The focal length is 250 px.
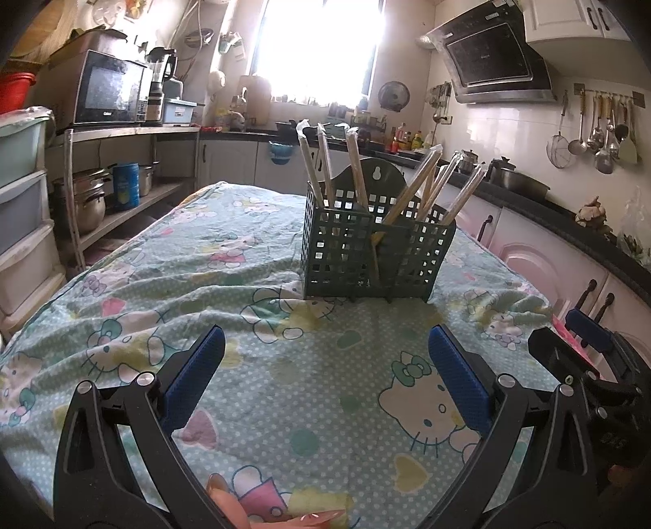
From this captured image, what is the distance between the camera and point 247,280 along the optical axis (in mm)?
293

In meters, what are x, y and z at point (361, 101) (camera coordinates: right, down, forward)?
(0.330, -1.427, 1.936)

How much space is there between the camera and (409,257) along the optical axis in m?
0.287

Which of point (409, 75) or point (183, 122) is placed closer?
point (183, 122)

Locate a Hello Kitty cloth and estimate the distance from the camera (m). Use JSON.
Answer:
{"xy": [285, 366], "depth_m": 0.192}

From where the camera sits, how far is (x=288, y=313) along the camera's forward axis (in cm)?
25.4

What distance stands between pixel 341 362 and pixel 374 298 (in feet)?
0.389

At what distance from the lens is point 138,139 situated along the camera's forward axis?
1.162 meters

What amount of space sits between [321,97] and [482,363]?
2.407 meters

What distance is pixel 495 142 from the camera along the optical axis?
3.702ft

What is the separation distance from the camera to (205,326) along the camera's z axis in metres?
0.211

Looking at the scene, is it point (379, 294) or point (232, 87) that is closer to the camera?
point (379, 294)

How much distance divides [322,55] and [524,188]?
2.060 m

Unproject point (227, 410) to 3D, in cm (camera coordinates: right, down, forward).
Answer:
(-6.9, 10.7, 14.4)

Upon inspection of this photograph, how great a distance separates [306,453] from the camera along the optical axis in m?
0.127

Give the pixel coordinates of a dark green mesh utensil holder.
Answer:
(372, 248)

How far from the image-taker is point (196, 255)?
316 mm

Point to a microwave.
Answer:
(108, 96)

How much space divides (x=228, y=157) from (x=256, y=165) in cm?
21.1

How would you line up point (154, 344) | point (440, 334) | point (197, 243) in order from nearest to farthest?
point (440, 334) < point (154, 344) < point (197, 243)
